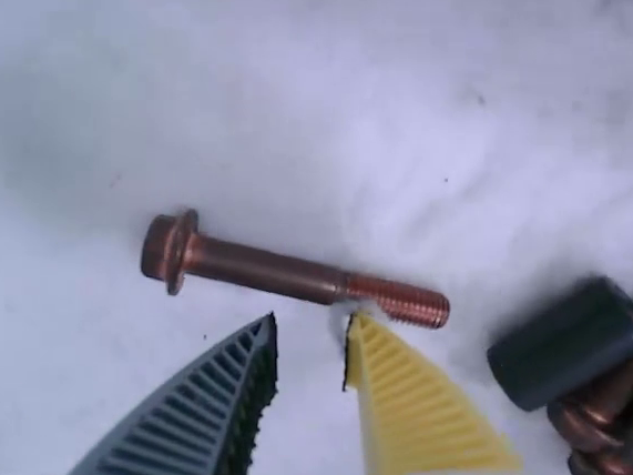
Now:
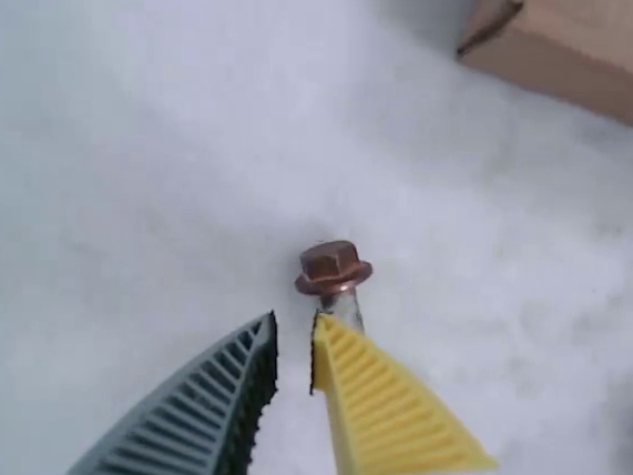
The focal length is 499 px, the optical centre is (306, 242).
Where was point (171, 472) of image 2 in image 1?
on the gripper
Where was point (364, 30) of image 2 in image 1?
out of view
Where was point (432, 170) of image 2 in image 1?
[286, 5]
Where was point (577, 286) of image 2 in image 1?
[456, 176]
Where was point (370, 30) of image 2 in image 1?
out of view
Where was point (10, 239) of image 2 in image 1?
out of view
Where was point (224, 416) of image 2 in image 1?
on the gripper
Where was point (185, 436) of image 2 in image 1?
on the gripper
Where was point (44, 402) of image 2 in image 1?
out of view
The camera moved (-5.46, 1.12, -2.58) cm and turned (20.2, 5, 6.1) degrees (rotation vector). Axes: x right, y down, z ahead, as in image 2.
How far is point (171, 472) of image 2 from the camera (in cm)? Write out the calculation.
Match in image 1: it moves with the camera, so can't triangulate
Depth by eye: about 8.1 cm
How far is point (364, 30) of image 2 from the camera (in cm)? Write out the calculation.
Match in image 1: out of view, so can't triangulate
Depth by eye: about 14.1 cm
